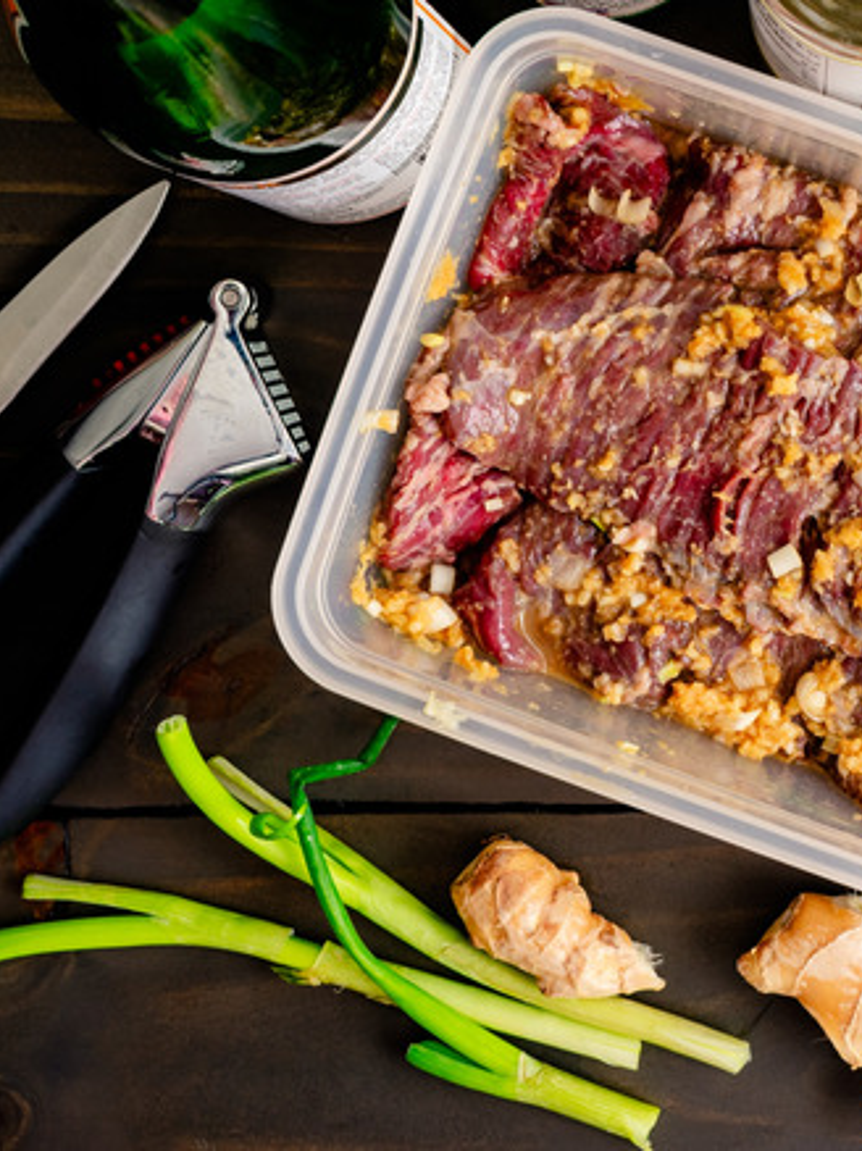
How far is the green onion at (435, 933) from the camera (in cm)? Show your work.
Edge pixels: (157, 733), (740, 1071)
Physical size ≈ 18.6 cm
Size in pixels = √((740 - 157)² + (1071 - 733)²) = 674 px
Focal length ≈ 2440 px
Depth = focal length × physical size / size in pixels = 2440 × 18.6 / 674 = 67.3 cm
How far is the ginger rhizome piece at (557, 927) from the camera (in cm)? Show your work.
Edge pixels: (469, 862), (659, 990)
Physical size ≈ 6.2 cm
Size in pixels = √((659 - 469)² + (990 - 862)²) = 229 px
Depth = focal length × physical size / size in pixels = 2440 × 6.2 / 229 = 66.1 cm
